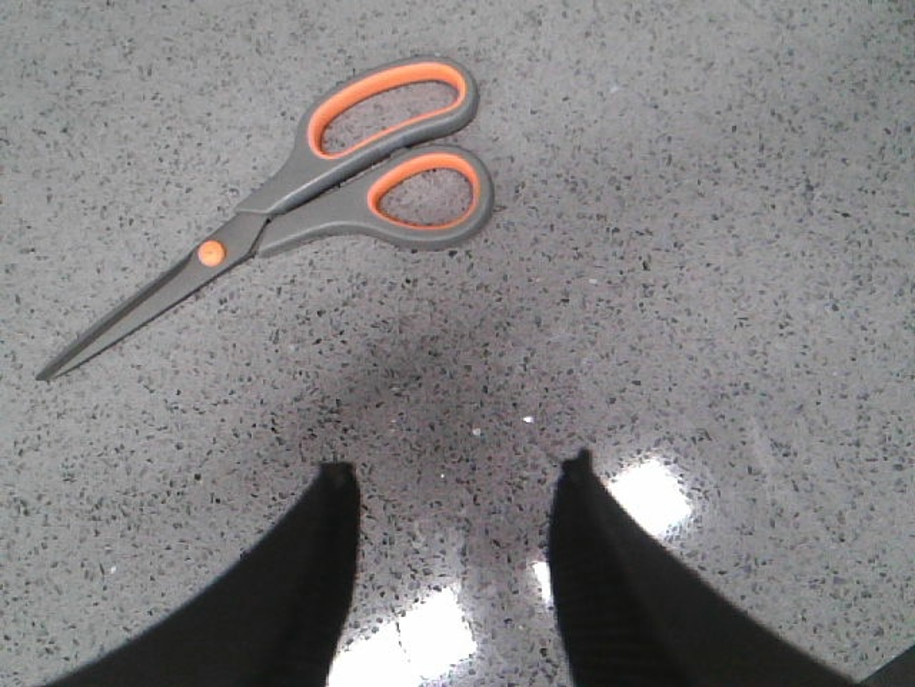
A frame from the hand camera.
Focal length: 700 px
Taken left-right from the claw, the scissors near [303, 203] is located 6 centimetres to the left.
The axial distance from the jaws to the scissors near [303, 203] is 18 centimetres.
